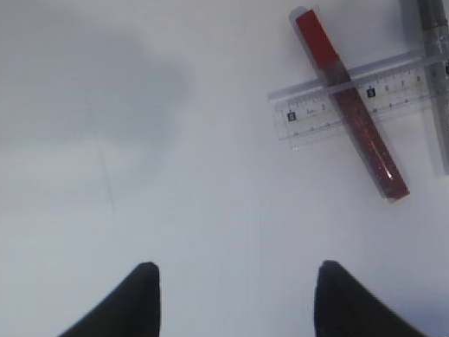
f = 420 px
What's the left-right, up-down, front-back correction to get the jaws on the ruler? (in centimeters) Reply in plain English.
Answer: Should be 9.8 cm right, 2.8 cm up and 16.4 cm forward.
